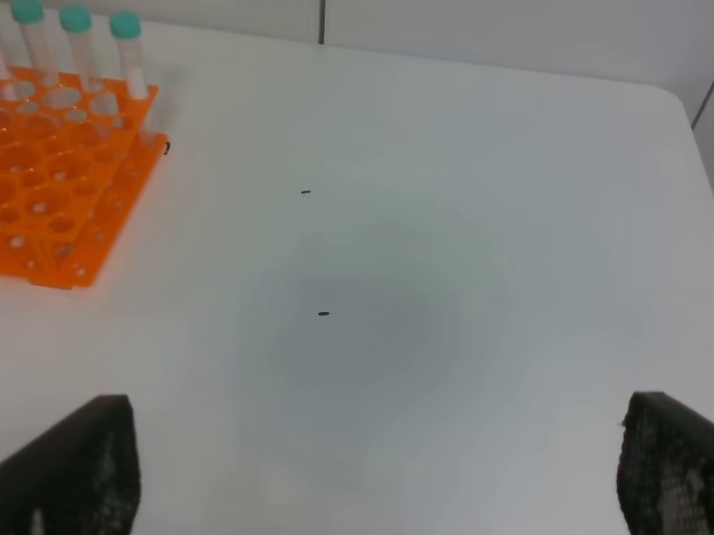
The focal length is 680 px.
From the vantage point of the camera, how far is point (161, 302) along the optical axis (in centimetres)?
47.0

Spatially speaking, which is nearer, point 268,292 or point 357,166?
point 268,292

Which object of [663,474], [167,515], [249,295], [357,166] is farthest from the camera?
[357,166]

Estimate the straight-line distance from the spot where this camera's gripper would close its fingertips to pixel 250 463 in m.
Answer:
0.30

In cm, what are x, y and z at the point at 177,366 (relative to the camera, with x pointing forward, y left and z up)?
(43.8, 11.6, -6.3)

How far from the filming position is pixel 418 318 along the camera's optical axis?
0.47m

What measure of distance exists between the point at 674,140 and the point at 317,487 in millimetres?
461

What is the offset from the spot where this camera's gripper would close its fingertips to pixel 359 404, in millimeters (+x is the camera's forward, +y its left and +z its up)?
(307, 2, -55)

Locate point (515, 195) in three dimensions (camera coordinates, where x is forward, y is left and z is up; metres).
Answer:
(0.566, -0.130, 0.061)

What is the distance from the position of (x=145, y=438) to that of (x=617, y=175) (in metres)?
0.43

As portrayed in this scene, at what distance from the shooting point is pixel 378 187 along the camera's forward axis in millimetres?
562

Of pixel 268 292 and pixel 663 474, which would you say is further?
pixel 268 292

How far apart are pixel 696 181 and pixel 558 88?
161 millimetres

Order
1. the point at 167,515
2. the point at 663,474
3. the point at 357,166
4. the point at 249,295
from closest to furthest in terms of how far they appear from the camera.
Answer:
1. the point at 663,474
2. the point at 167,515
3. the point at 249,295
4. the point at 357,166

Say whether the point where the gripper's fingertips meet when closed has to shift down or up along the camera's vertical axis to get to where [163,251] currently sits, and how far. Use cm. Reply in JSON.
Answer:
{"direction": "up", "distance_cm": 4.2}

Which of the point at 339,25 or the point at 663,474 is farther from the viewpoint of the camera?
the point at 339,25

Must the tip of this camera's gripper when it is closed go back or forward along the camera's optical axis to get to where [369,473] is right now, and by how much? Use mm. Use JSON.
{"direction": "forward", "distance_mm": 277}

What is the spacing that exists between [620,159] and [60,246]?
46.3 cm

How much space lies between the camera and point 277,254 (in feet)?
1.66

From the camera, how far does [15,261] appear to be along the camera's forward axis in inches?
18.35

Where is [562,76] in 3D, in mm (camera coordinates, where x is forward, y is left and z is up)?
(688, -204, 193)

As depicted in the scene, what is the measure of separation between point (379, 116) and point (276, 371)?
0.946 feet

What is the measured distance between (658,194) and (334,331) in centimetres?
31.0

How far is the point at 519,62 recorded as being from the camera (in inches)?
27.14

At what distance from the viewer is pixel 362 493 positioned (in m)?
0.39

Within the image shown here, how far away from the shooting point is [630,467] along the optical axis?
117mm

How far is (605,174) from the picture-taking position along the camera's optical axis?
1.936ft
